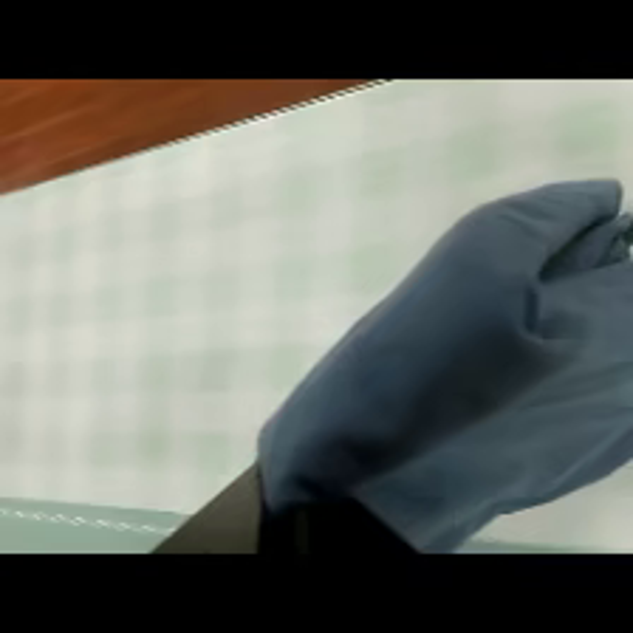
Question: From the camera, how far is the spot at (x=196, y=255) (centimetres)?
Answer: ~64.8 cm

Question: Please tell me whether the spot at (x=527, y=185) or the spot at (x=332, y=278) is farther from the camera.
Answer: the spot at (x=332, y=278)

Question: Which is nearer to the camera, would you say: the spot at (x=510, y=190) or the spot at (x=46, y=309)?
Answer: the spot at (x=510, y=190)

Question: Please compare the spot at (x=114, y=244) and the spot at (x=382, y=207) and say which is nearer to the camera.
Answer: the spot at (x=382, y=207)

